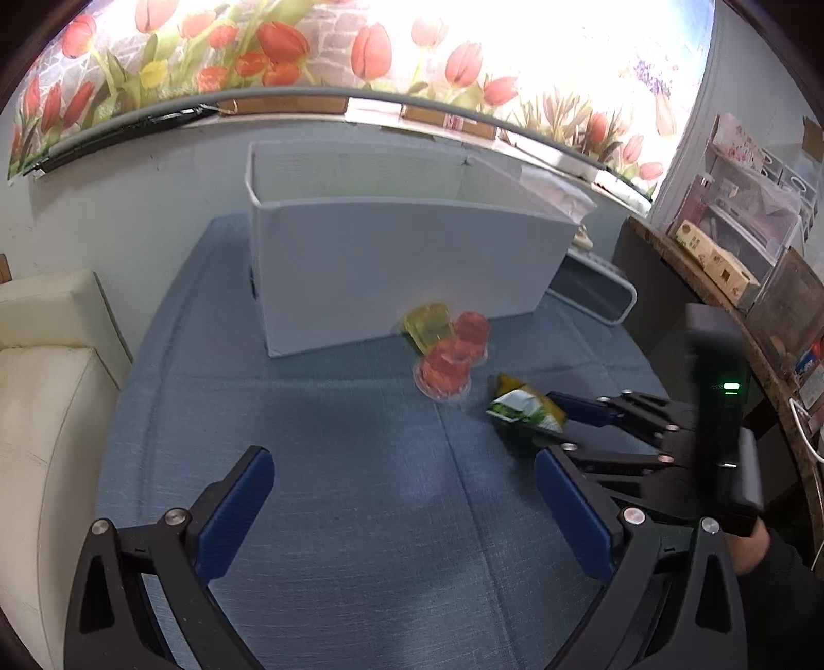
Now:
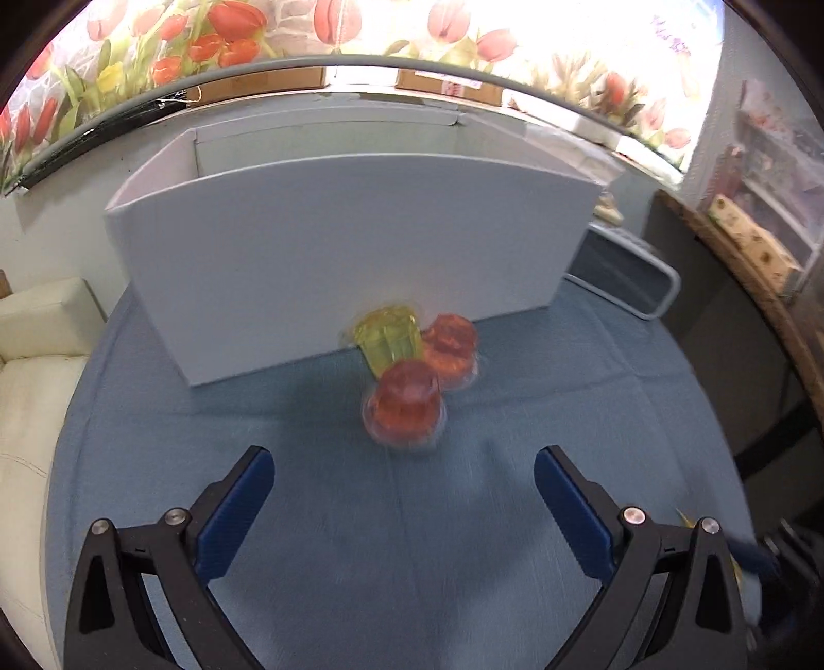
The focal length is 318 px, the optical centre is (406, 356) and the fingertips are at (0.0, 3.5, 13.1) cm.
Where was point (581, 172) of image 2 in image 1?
[563, 213]
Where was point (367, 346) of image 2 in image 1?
[415, 332]
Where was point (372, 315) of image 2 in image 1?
[418, 309]
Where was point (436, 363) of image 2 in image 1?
[462, 347]
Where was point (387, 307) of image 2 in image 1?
[429, 305]
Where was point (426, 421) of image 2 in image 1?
[458, 384]
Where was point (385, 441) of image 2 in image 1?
[432, 396]
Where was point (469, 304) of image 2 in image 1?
[483, 306]
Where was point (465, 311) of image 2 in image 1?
[481, 310]
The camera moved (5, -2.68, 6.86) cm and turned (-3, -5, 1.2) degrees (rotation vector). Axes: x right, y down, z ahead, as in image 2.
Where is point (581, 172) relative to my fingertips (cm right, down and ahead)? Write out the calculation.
Match in image 1: (563, 213)
Lens distortion: too large to triangulate
Depth by eye: about 17.9 cm
Right of the camera: about 12.8 cm
Down from the camera: about -13.5 cm
Offset = (right, down, depth) - fingertips = (12.8, -13.5, 17.9) - (0.0, 3.5, 13.1) = (12.8, -17.0, 4.8) cm
If I closed now, would that point be between the fingertips? no
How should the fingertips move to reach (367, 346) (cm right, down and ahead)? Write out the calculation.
Match in image 1: (415, 332)
Lens distortion: small
Corrected for the turn = (415, 332) rotated by (3, 5, -1.2) degrees = (442, 314)
Disparity in x = 442 - 367 = 75 px
Pixels from centre = 442 - 406 = 36 px
Depth = (focal length * move right - pixels from centre * move ahead) / disparity = (318 * 5 - 36 * 6.86) / 75 = (1590 - 246.96) / 75 = 1343.04 / 75 = 17.9 cm
Right of the camera = (x - centre x) * depth / focal length = (367 - 406) * 17.9 / 318 = -2.2 cm
Down from the camera = (y - centre y) * depth / focal length = (346 - 356) * 17.9 / 318 = -0.6 cm
Offset = (right, down, depth) - fingertips = (-2.2, -0.6, 17.9) - (0.0, 3.5, 13.1) = (-2.2, -4.1, 4.8) cm
If I closed now, would that point be between the fingertips? no
